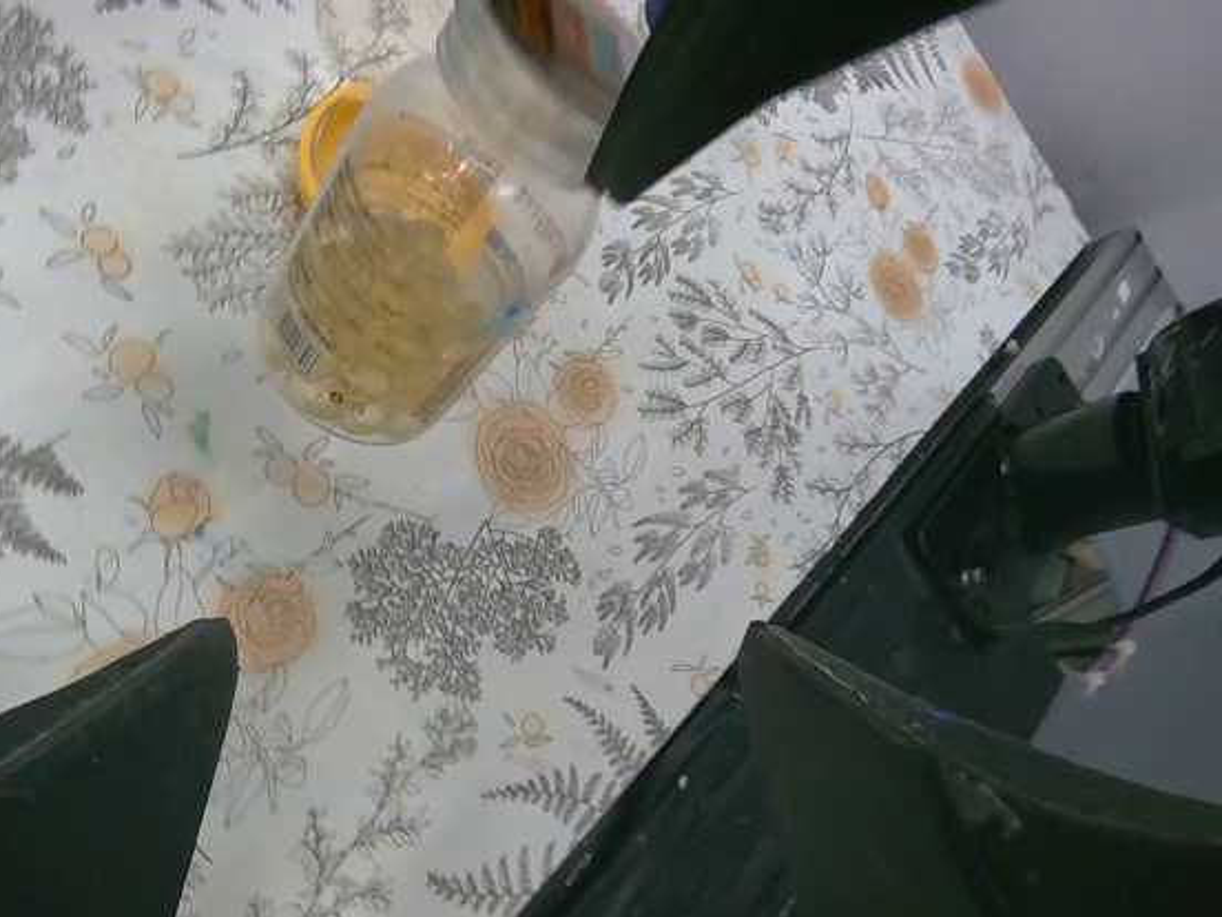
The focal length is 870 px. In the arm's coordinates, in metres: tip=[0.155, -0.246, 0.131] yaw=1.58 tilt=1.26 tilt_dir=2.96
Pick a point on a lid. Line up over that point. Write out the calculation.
Lid: pixel (536, 67)
Spot straight below the gripper: (284, 716)
Gap right in the image ≈ -0.017 m, ignoring height (the point only appears right of the landing spot because of the viewpoint)
Gap up in the image ≈ 0.080 m
Image right, in the arm's axes = (cos(yaw), sin(yaw)) = (cos(1.58), sin(1.58)) = (-0.009, 1.000)
Image up, in the arm's axes = (-sin(yaw), cos(yaw)) = (-1.000, -0.009)
Move = gap right × image right + gap up × image up = -0.017 × (-0.009, 1.000) + 0.080 × (-1.000, -0.009) = (-0.080, -0.018) m
New position = tip + move = (0.155, -0.246) + (-0.080, -0.018) = (0.075, -0.264) m
Length of the move = √((-0.080)² + (-0.018)²) = 0.082 m
Already lined up (within 0.02 m)? 0.082 ≥ 0.02, so no
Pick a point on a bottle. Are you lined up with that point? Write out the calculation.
Bottle: pixel (452, 215)
Spot straight below the gripper: (284, 716)
Gap right in the image ≈ -0.017 m, ignoring height (the point only appears right of the landing spot because of the viewpoint)
Gap up in the image ≈ 0.071 m
Image right, in the arm's axes = (cos(yaw), sin(yaw)) = (cos(1.58), sin(1.58)) = (-0.009, 1.000)
Image up, in the arm's axes = (-sin(yaw), cos(yaw)) = (-1.000, -0.009)
Move = gap right × image right + gap up × image up = -0.017 × (-0.009, 1.000) + 0.071 × (-1.000, -0.009) = (-0.071, -0.018) m
New position = tip + move = (0.155, -0.246) + (-0.071, -0.018) = (0.084, -0.264) m
Length of the move = √((-0.071)² + (-0.018)²) = 0.073 m
Lined up (within 0.02 m)? 0.073 ≥ 0.02, so no
